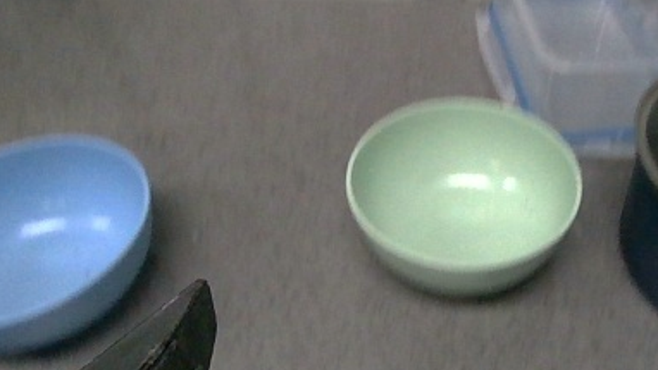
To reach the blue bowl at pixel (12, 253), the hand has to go left.
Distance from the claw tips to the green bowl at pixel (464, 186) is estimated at 34.2 cm.
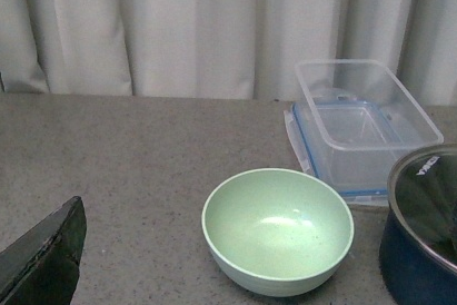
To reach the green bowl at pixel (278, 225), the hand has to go right.
